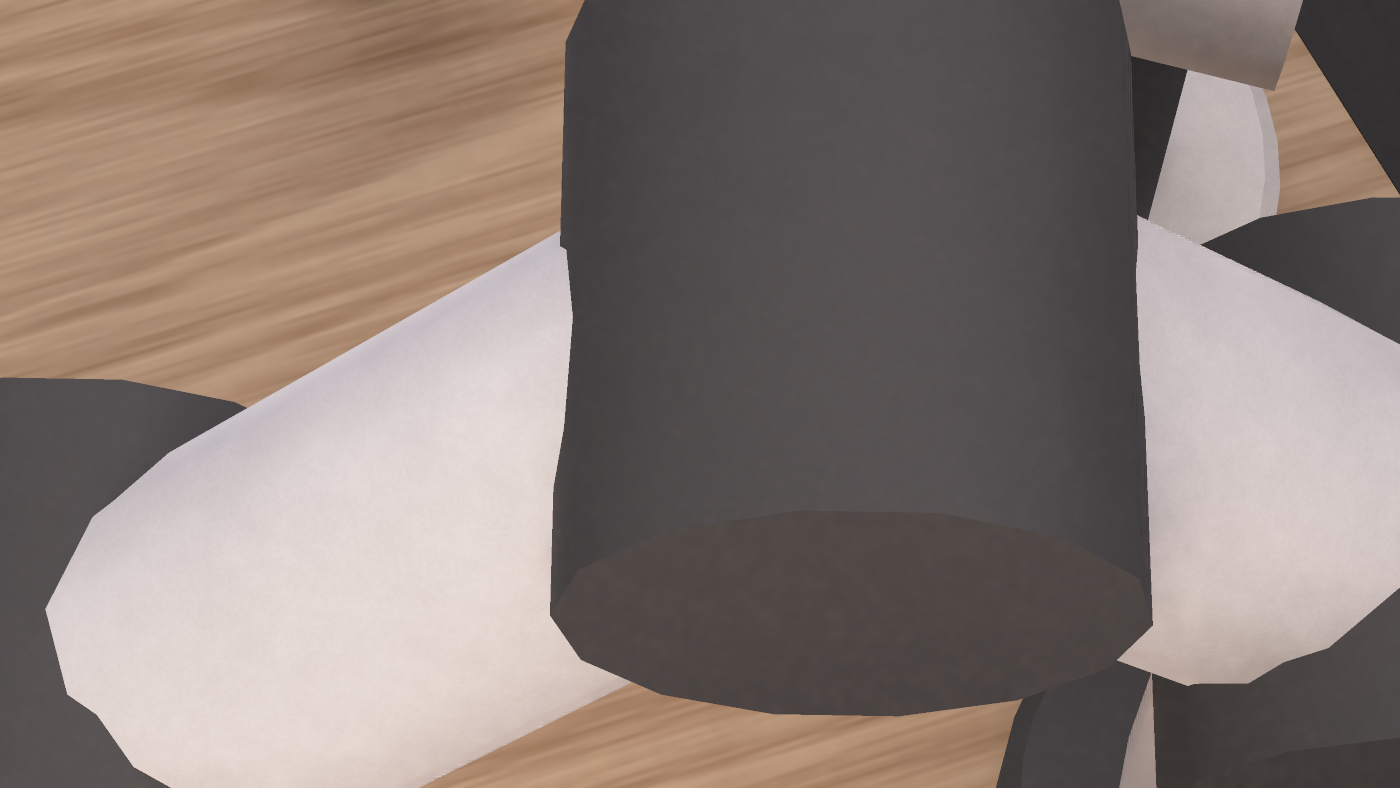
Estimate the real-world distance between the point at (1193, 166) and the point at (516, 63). 16.5cm.
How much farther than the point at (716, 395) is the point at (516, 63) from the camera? 37.7cm.
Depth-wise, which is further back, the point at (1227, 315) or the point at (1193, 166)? The point at (1193, 166).
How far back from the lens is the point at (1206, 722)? 65.1cm.
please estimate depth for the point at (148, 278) 90.6cm.
